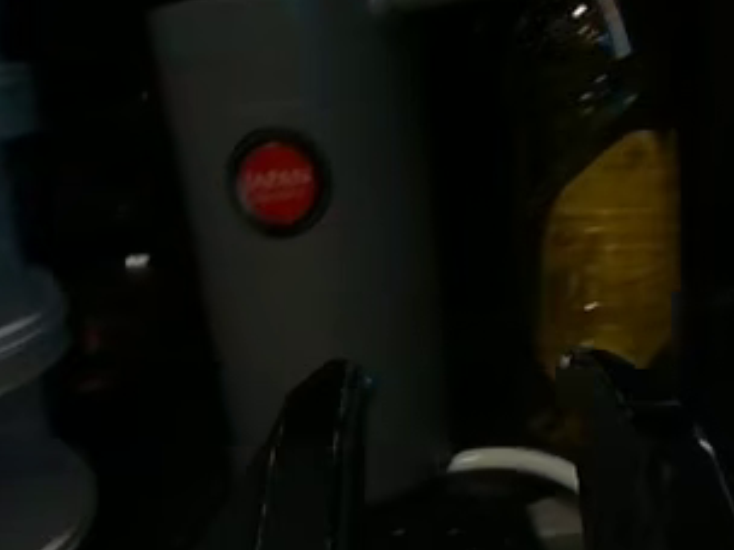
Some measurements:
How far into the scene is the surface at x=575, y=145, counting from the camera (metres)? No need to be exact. 0.50
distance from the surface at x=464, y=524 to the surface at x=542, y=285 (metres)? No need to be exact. 0.14
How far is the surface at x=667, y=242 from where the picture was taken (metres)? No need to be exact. 0.51
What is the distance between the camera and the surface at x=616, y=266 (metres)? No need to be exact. 0.52
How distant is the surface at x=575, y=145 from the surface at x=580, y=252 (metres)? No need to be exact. 0.06
